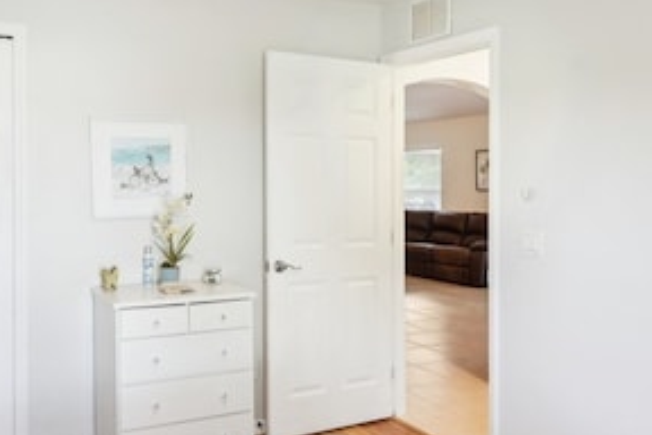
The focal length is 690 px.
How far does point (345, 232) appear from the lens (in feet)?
13.2

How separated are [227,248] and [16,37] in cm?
152

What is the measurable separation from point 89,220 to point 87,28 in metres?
0.96

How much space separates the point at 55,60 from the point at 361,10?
1842mm

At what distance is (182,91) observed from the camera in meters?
3.61

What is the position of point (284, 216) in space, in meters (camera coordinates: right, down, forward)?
(-0.24, -0.02, 3.80)

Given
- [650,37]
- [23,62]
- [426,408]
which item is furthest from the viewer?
[426,408]

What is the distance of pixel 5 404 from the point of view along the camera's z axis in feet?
10.7

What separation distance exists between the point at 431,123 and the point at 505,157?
26.8 ft

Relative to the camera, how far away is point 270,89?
3729 millimetres

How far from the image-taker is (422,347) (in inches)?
233

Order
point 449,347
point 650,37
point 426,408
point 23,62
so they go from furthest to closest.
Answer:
point 449,347 → point 426,408 → point 23,62 → point 650,37

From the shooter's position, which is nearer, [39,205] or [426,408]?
[39,205]

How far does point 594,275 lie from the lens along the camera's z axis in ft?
9.75

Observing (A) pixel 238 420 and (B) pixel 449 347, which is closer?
(A) pixel 238 420

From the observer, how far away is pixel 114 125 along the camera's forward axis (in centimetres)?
343

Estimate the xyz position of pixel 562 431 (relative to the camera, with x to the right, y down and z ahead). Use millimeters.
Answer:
(1034, 932, 3153)

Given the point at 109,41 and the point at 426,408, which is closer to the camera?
the point at 109,41

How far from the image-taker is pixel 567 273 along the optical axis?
10.1 ft

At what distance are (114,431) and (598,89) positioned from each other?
261cm

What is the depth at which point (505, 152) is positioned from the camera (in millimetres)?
3375

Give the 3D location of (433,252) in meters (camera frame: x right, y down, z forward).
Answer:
(1.53, 0.48, 10.03)

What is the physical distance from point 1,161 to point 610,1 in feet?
9.18
